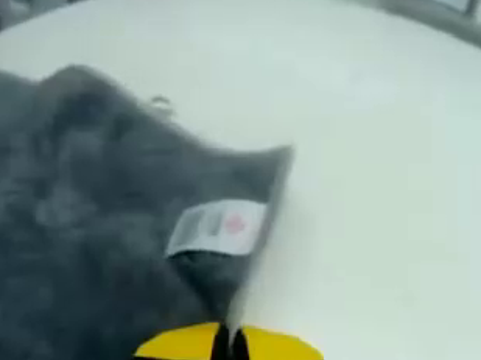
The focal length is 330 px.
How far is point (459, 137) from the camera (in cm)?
28.4
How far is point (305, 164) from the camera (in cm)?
24.1
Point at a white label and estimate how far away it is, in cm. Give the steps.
Location: (224, 226)
Opposite edges: (174, 228), (260, 226)
Span in the image = √((260 − 174)² + (228 − 226)²) = 86 px
Physical span ≈ 3.7 cm
Distance = focal length × physical span ÷ span in the image = 330 × 3.7 ÷ 86 = 14.2 cm
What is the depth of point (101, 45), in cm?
43.5
